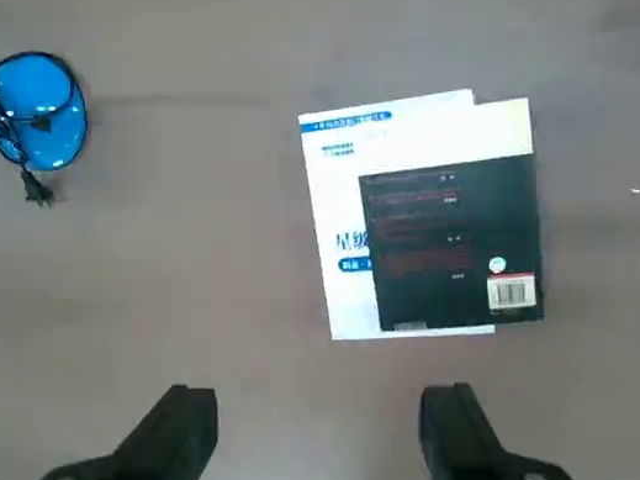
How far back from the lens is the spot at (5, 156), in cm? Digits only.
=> 62.4
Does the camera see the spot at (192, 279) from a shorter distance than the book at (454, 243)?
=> No
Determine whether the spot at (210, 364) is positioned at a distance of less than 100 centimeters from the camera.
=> Yes
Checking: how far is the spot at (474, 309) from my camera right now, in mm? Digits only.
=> 459
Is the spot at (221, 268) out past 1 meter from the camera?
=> No
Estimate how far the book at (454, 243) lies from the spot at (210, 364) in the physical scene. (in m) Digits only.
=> 0.355
